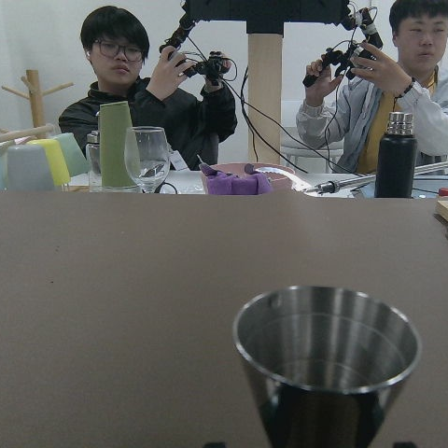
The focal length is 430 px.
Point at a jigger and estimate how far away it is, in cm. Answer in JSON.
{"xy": [325, 358], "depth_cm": 17.9}
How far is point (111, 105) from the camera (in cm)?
75.9
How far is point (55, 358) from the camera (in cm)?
28.3
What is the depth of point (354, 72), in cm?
123.3
